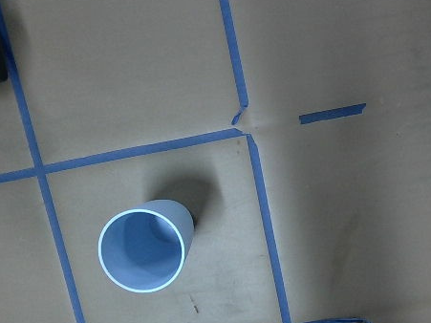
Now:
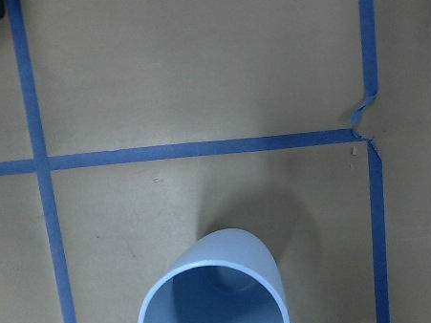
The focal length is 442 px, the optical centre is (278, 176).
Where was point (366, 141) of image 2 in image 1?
[245, 135]
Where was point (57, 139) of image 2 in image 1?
[48, 153]
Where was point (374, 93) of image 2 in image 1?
[246, 104]
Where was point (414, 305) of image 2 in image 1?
[292, 240]
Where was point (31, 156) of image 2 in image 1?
[32, 165]
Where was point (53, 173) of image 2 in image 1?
[47, 175]
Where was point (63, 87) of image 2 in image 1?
[49, 119]
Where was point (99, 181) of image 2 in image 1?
[77, 177]
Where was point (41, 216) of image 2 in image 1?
[42, 204]
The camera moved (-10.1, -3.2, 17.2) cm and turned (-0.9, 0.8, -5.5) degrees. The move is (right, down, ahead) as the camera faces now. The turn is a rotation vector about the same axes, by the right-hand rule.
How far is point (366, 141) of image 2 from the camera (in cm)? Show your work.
In image 1: (245, 135)
Lens distortion: small
Corrected for the turn = (245, 135) rotated by (0.9, -0.8, 5.5) degrees = (243, 125)
Parallax in x = 243 - 366 = -123 px
Pixels from centre = 243 - 278 = -35 px
Depth = (focal length * move right - pixels from centre * move ahead) / parallax = (442 * (-10.1) - (-35) * 17.2) / (-123) = (-4464.2 - (-602)) / (-123) = -3862.2 / (-123) = 31.4 cm
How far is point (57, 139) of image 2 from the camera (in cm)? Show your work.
In image 1: (48, 153)
Lens distortion: small
Corrected for the turn = (48, 153) rotated by (0.9, -0.8, 5.5) degrees = (43, 123)
Parallax in y = 123 - 139 = -16 px
Pixels from centre = 123 - 176 = -53 px
Depth = (focal length * move down - pixels from centre * move ahead) / parallax = (442 * (-3.2) - (-53) * 17.2) / (-16) = (-1414.4 - (-911.6)) / (-16) = -502.8 / (-16) = 31.4 cm
